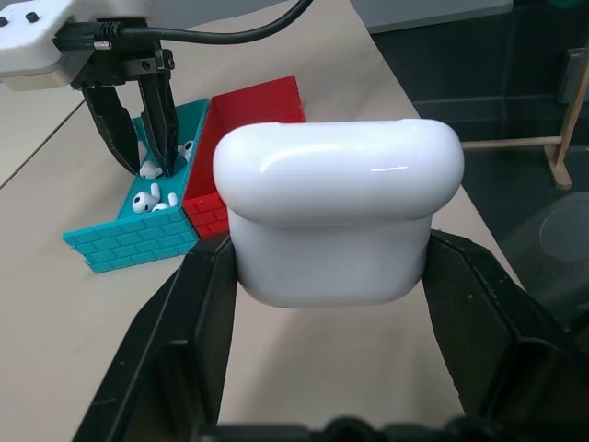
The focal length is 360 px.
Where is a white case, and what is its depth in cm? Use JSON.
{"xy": [332, 203], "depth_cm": 7.2}
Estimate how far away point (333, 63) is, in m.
0.37
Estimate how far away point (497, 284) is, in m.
0.07
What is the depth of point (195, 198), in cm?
19.5
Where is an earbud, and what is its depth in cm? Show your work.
Position in the image: (144, 202)
Opposite edges: (132, 209), (159, 191)
Apparent size = √((159 − 132)² + (209 − 191)²) = 32 px
True size ≈ 2.2 cm
Distance = focal length × true size / apparent size = 360 × 2.2 / 32 = 24.8 cm
